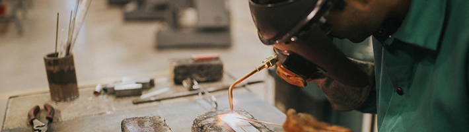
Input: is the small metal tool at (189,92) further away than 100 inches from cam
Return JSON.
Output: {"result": false}
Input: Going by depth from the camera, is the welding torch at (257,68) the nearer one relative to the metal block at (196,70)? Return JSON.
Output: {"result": true}
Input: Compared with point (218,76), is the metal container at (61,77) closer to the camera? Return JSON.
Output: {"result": true}
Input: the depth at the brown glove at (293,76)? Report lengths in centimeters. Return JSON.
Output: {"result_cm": 108.1}
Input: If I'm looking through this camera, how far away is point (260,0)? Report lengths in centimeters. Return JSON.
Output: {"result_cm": 80.7}
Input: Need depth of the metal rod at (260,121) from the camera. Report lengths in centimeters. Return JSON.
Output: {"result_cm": 104.0}
